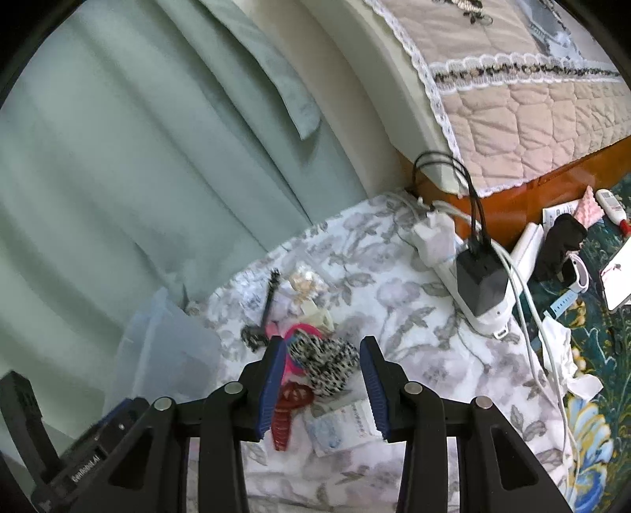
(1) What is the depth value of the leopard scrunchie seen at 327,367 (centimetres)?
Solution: 27.4 cm
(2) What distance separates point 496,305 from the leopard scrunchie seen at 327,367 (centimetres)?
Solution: 20.3 cm
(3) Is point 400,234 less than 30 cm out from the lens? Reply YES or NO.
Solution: NO
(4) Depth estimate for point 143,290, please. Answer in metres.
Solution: 0.490 m
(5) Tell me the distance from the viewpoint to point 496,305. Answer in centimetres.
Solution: 19.7 cm
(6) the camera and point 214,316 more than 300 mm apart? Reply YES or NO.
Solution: YES
